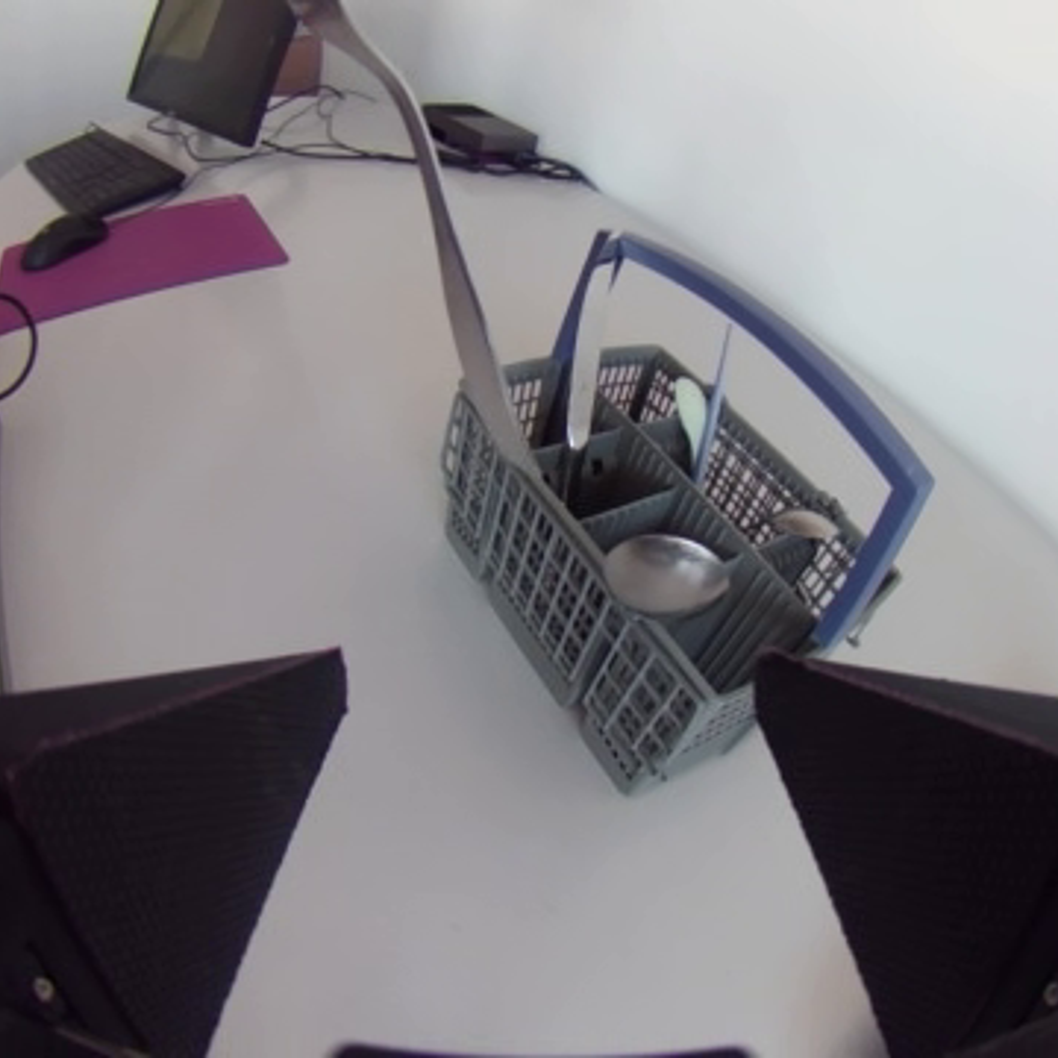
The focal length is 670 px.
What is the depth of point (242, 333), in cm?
54.9
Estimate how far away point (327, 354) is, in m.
0.552
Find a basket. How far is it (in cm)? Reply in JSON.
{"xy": [653, 677], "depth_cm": 27.1}
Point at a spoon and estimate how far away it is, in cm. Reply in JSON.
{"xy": [665, 574], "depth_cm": 22.7}
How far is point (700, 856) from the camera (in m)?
0.308
